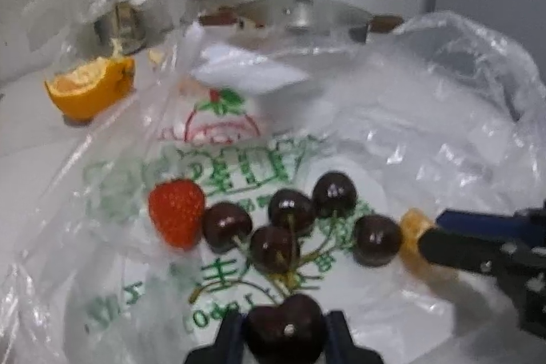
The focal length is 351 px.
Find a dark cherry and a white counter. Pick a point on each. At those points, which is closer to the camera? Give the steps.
Dark cherry: pixel (284, 342), depth ≈ 10.7 cm
White counter: pixel (15, 162), depth ≈ 25.8 cm
Depths: 10.7 < 25.8
Closer to the camera: dark cherry
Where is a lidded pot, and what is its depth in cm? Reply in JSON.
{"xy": [313, 16], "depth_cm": 33.4}
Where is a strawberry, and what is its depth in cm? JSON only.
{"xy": [176, 212], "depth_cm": 18.3}
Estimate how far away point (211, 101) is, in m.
0.202
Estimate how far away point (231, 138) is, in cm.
22.6
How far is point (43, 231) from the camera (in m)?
0.157
